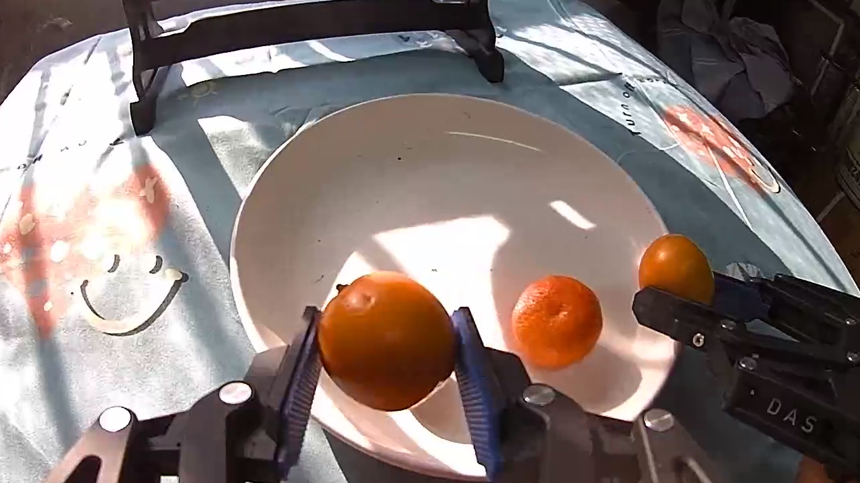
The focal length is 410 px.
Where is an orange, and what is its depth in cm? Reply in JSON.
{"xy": [385, 338], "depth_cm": 9.9}
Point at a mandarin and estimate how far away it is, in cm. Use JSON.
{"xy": [555, 318], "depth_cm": 17.2}
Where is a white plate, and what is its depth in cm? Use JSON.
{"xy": [519, 136], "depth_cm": 29.3}
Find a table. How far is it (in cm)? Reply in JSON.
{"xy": [50, 322], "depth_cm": 18.0}
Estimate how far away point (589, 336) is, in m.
0.171
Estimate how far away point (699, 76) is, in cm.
75.6
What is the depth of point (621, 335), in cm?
19.5
